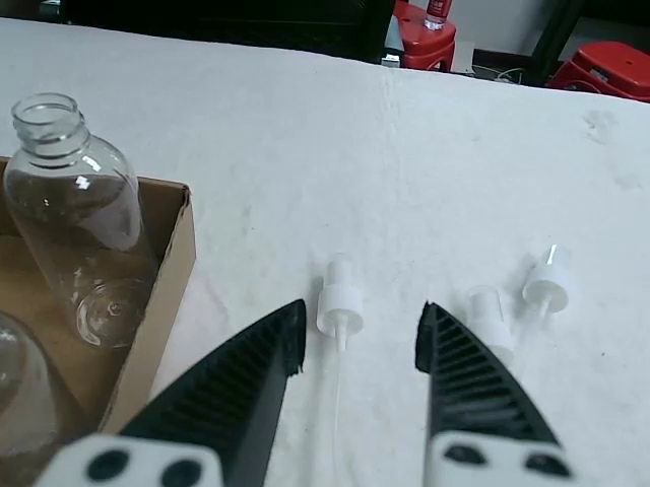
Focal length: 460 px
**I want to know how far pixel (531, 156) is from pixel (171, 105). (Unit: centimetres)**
32.0 centimetres

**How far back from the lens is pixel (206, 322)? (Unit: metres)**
0.267 metres

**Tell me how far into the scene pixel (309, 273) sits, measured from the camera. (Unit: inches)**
11.8 inches

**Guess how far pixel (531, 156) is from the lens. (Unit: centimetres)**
41.2 centimetres

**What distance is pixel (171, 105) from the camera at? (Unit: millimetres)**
393 millimetres

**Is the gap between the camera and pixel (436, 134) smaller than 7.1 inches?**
no

